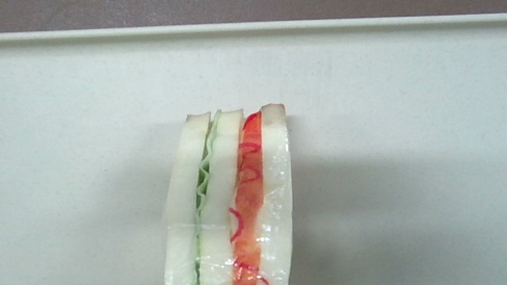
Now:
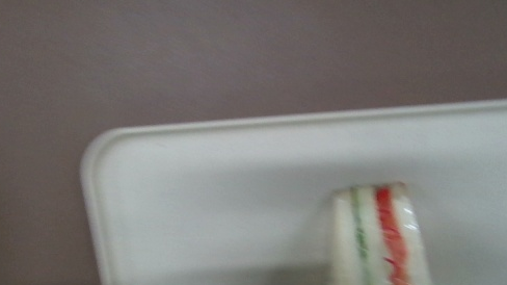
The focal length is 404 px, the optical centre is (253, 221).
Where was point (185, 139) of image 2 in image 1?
[6, 61]
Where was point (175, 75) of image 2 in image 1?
out of view
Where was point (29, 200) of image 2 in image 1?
out of view
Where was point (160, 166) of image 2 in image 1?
out of view
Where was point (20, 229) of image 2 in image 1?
out of view
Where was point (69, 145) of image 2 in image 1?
out of view
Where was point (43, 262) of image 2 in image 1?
out of view
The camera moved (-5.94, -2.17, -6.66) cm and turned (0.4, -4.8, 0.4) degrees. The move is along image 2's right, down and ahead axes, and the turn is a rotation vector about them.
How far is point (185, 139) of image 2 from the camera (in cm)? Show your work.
In image 1: (6, 61)
Lens distortion: small
Without the rotation = (6, 61) rotated by (-0.4, 4.8, -0.4) degrees = (50, 73)
Parallax in x = 50 - 185 = -135 px
Pixels from centre = 50 - 253 = -203 px
Depth = (focal length * move right - pixels from centre * move ahead) / parallax = (404 * (-5.94) - (-203) * (-6.66)) / (-135) = (-2399.76 - 1351.98) / (-135) = -3751.74 / (-135) = 27.8 cm
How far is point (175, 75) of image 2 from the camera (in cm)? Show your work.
In image 1: out of view, so can't triangulate
Depth by eye ~ 26.6 cm
